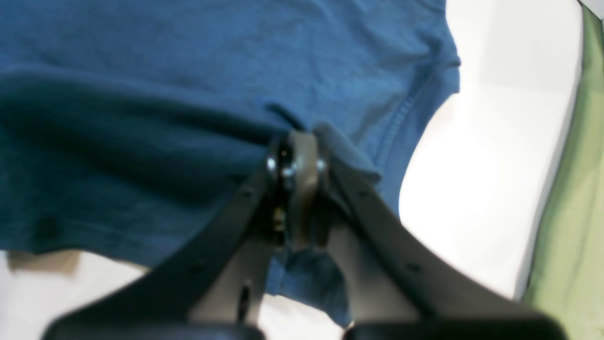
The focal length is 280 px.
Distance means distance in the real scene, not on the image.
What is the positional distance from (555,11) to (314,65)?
0.274m

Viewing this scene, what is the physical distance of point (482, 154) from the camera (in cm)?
23.0

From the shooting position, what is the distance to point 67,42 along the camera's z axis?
0.166 metres

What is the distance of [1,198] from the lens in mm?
131

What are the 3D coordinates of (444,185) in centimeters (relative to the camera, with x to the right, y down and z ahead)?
(11.4, 1.2, 21.6)

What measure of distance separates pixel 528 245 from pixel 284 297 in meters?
0.217

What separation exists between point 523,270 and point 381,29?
0.759ft

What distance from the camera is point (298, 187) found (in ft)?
0.303

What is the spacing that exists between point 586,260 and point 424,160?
18.6cm

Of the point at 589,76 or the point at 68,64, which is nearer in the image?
the point at 68,64

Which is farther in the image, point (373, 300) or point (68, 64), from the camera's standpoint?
point (68, 64)

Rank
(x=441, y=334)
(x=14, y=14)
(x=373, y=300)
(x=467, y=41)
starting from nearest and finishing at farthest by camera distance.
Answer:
1. (x=441, y=334)
2. (x=373, y=300)
3. (x=14, y=14)
4. (x=467, y=41)

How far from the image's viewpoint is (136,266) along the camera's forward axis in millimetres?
148

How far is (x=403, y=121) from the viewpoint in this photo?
19.3 cm

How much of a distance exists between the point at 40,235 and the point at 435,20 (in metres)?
0.284

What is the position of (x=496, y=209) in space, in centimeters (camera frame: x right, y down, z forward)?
(16.5, 3.3, 22.8)

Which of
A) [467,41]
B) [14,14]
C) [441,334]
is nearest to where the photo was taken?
[441,334]

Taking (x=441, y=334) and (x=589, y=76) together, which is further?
(x=589, y=76)

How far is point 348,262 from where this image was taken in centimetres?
8.0

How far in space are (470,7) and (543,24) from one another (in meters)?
0.090

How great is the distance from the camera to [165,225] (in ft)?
0.488

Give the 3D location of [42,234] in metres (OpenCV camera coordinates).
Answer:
(-0.130, 0.033, 0.138)

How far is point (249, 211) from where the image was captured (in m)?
0.076
